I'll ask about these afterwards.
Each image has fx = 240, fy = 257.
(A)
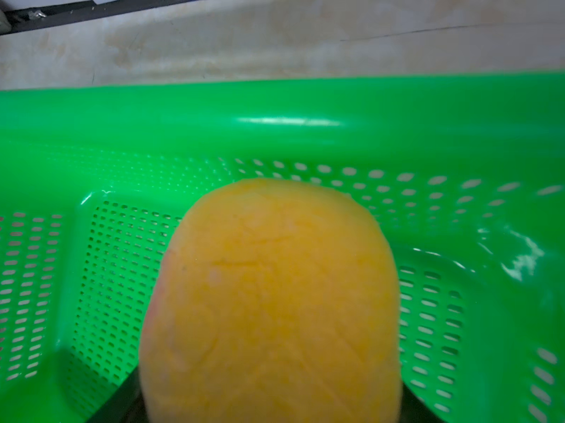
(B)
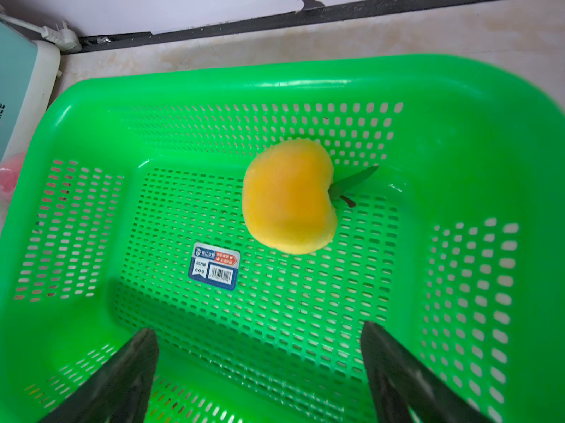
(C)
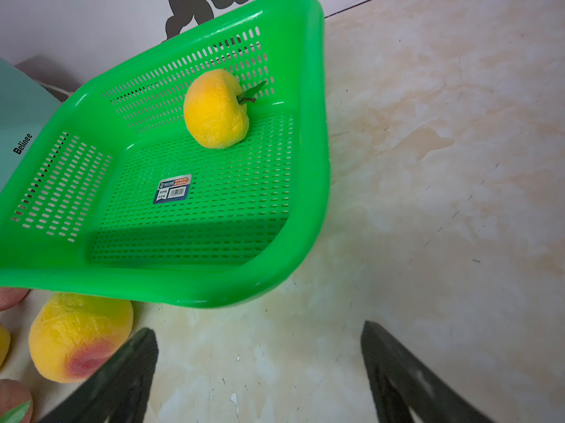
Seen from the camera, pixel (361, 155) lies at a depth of 233 millimetres.
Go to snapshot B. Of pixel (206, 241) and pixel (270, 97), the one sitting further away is pixel (206, 241).
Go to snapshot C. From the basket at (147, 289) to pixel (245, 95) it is 219 millimetres.
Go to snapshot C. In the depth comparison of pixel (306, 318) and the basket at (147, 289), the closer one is the basket at (147, 289).
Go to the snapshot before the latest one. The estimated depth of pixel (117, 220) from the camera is 264 millimetres.
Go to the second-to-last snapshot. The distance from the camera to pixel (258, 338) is 215 millimetres.
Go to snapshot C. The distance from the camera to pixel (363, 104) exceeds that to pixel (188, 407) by 71 millimetres.
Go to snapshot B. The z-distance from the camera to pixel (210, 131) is 200 millimetres.
